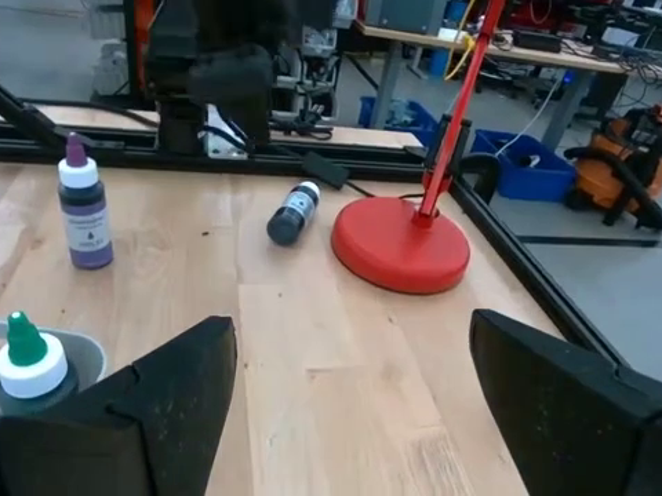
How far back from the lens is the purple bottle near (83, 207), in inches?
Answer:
13.5 in.
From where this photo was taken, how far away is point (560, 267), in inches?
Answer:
83.5 in.
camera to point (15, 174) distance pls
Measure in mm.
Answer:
473 mm.
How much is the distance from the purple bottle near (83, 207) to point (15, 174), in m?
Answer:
0.207 m.
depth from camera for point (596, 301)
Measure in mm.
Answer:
1954 mm.
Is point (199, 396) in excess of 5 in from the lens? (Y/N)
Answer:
N.
